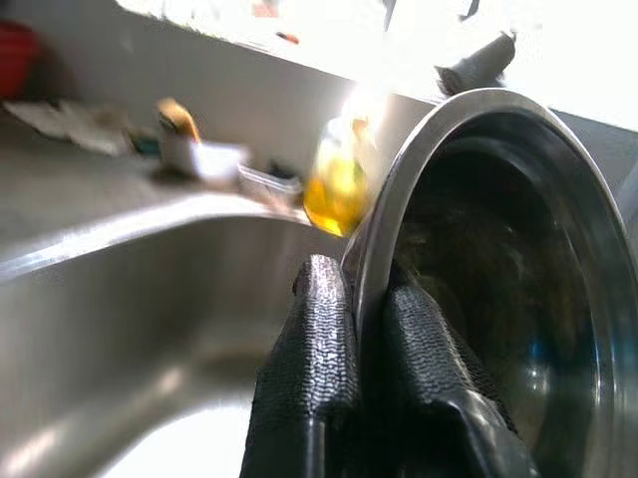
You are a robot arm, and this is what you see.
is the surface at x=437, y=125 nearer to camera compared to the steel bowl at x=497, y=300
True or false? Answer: True
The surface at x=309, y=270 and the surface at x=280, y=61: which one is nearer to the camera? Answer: The surface at x=309, y=270
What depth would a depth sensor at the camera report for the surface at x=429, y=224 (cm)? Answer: Approximately 15.3 centimeters
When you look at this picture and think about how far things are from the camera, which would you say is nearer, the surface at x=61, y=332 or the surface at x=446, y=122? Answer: The surface at x=446, y=122
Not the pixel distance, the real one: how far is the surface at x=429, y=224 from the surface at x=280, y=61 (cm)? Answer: Approximately 49.1 centimeters
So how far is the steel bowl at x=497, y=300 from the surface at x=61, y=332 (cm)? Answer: Approximately 34.0 centimeters
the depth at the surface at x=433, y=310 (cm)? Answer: Approximately 7.3 centimeters
